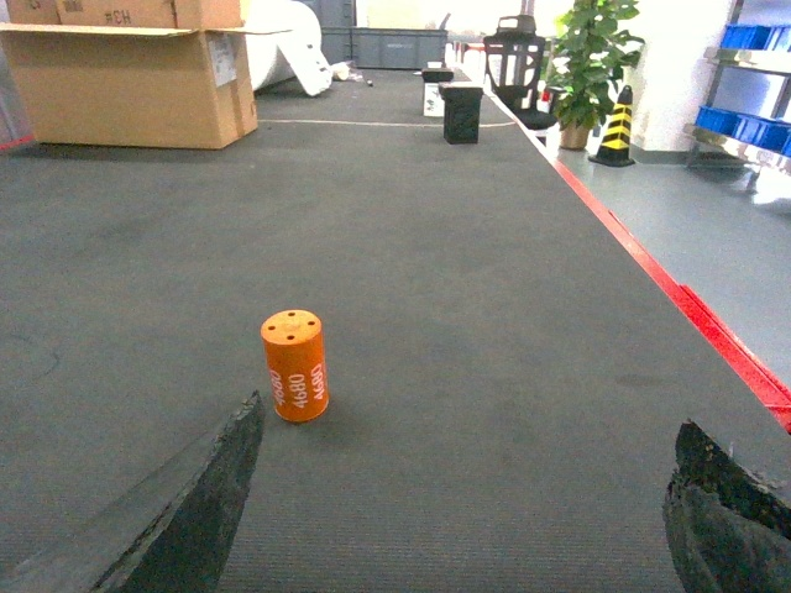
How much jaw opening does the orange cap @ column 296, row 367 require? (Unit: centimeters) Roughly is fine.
4 cm
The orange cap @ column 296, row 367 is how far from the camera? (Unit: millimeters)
369 mm
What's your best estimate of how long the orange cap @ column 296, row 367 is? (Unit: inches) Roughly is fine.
4 in
